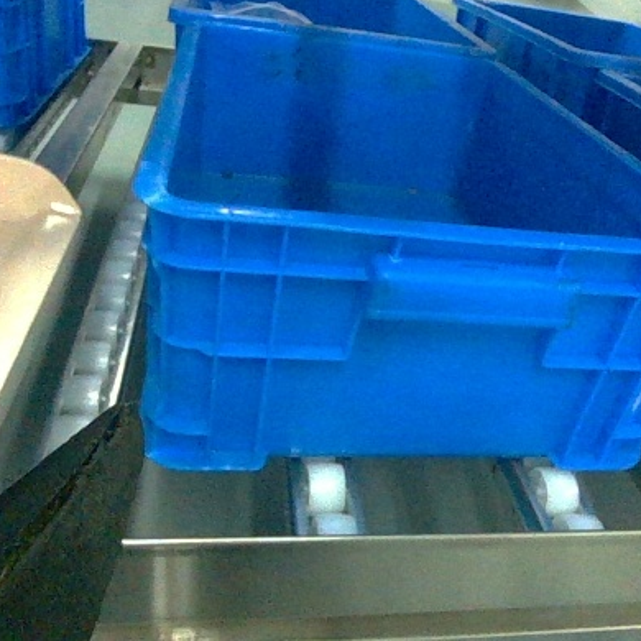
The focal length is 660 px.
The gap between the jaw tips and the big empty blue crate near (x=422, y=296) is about 21.9 cm.
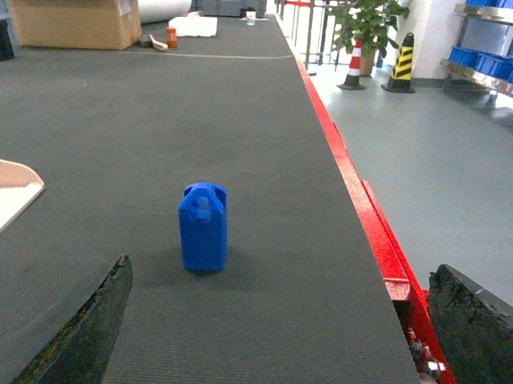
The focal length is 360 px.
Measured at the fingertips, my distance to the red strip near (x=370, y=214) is 43.3 cm.
